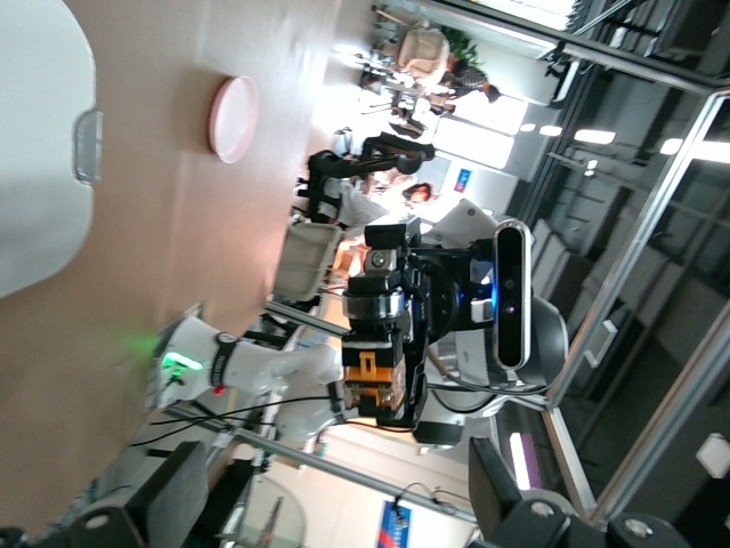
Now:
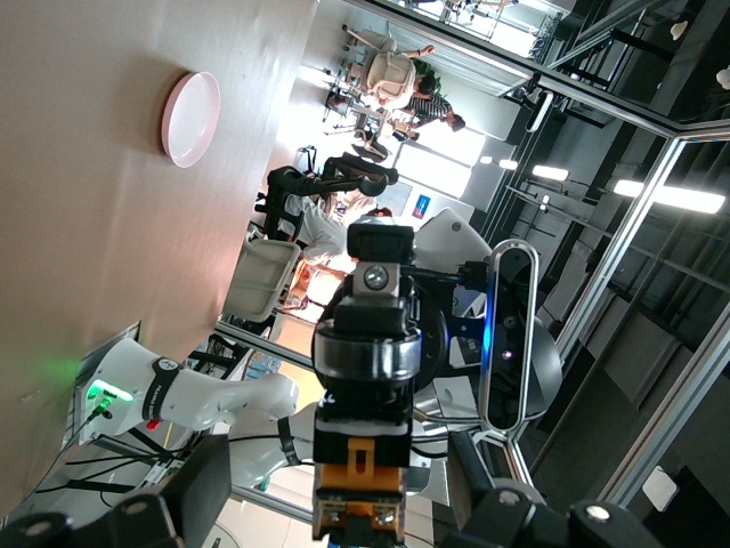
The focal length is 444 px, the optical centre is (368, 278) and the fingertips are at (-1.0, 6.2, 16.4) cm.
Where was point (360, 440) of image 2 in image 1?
[366, 352]
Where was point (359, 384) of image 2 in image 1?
[365, 321]
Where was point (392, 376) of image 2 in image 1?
[386, 316]
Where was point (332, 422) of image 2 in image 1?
[349, 342]
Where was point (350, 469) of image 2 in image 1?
[362, 370]
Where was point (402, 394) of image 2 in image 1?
[392, 327]
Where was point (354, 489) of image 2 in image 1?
[365, 380]
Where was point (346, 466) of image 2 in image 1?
[360, 368]
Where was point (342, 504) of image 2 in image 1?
[360, 389]
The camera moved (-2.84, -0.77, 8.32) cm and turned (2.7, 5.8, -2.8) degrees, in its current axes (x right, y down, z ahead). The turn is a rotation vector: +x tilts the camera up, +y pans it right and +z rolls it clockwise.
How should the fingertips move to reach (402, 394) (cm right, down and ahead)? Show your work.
Same point in image 1: (392, 327)
Lens distortion: small
With the camera's turn undone = (392, 327) rotated by (-2.7, -5.8, 2.8) degrees = (344, 348)
Disparity in x = 344 - 402 = -58 px
Pixels from centre = 344 - 368 = -24 px
Depth = (focal length * move right - pixels from centre * move ahead) / disparity = (444 * (-2.84) - (-24) * 8.32) / (-58) = (-1260.96 - (-199.68)) / (-58) = -1061.28 / (-58) = 18.3 cm
Right of the camera = (x - centre x) * depth / focal length = (402 - 368) * 18.3 / 444 = 1.4 cm
Down from the camera = (y - centre y) * depth / focal length = (394 - 278) * 18.3 / 444 = 4.8 cm
From the fingertips = (right, down, depth) - fingertips = (1.4, 4.8, 18.3) - (-1.0, 6.2, 16.4) = (2.4, -1.4, 1.9) cm
Between the fingers? no
